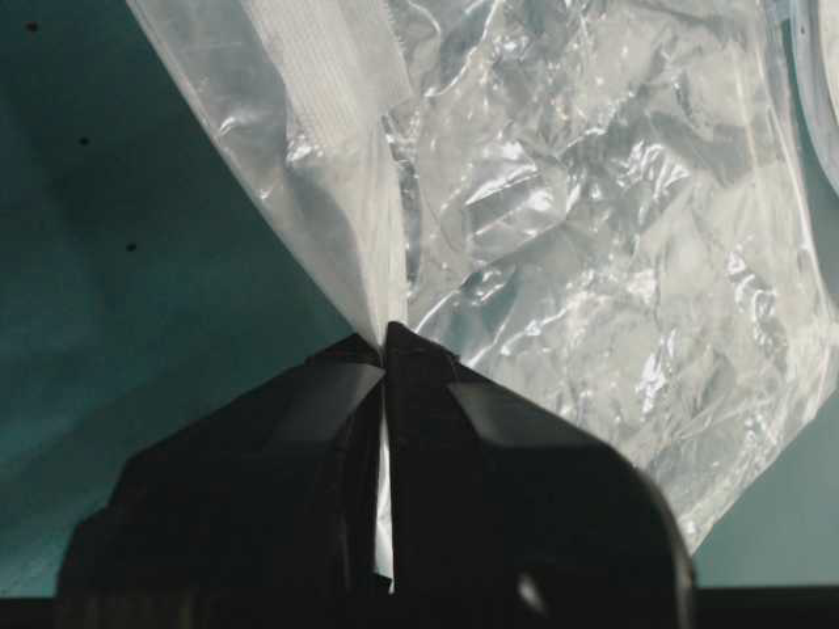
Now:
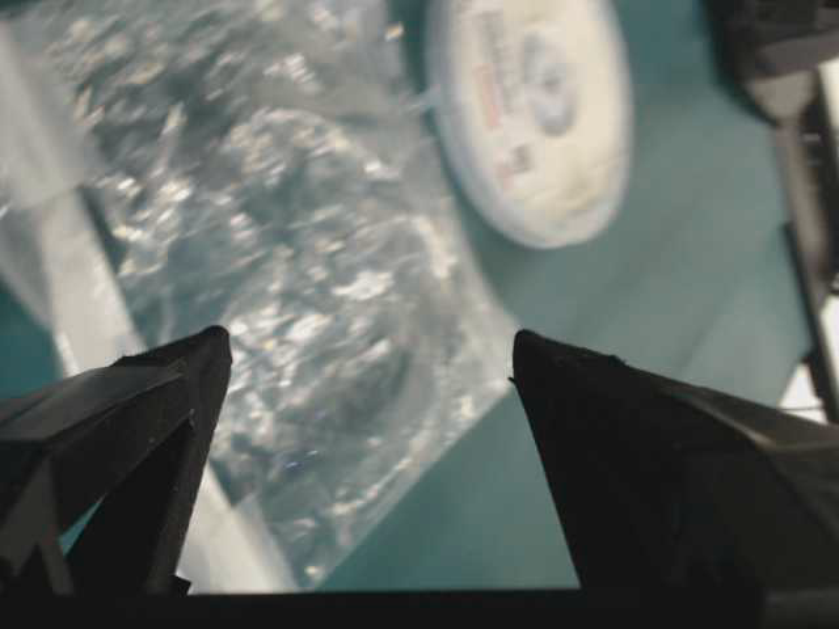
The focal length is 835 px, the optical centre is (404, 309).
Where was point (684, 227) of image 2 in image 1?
out of view
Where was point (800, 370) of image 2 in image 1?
out of view
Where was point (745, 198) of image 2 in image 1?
out of view
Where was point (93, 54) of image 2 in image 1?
out of view
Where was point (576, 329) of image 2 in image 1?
out of view
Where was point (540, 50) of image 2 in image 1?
out of view
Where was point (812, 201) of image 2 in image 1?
out of view
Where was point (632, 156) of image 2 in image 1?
out of view
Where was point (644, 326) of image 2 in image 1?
out of view
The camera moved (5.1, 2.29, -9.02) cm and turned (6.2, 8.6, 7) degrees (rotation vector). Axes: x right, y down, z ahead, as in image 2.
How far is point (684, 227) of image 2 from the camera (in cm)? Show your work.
Match in image 1: out of view, so can't triangulate
Estimated depth ≈ 55.7 cm
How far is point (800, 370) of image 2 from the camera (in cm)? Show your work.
Match in image 1: out of view, so can't triangulate
Estimated depth ≈ 72.3 cm
